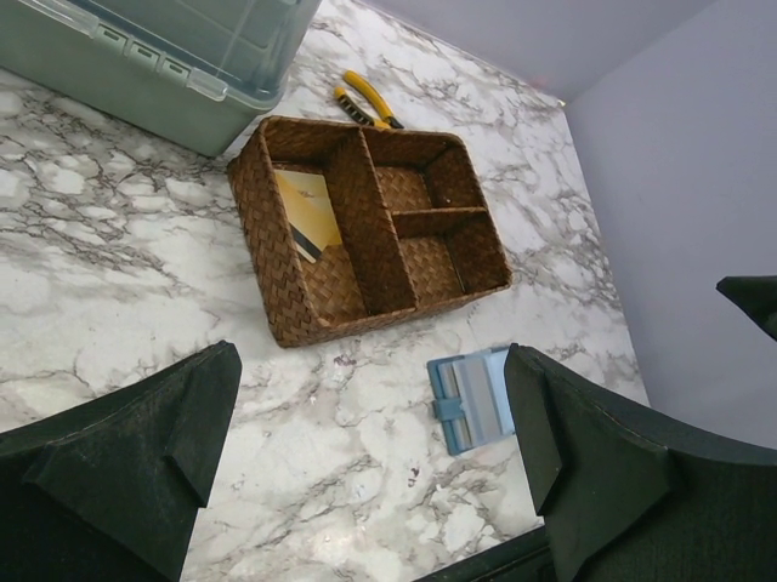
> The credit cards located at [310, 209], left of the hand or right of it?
I'm going with left.
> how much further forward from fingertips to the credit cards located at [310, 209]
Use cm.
30.0 cm along the approach axis.
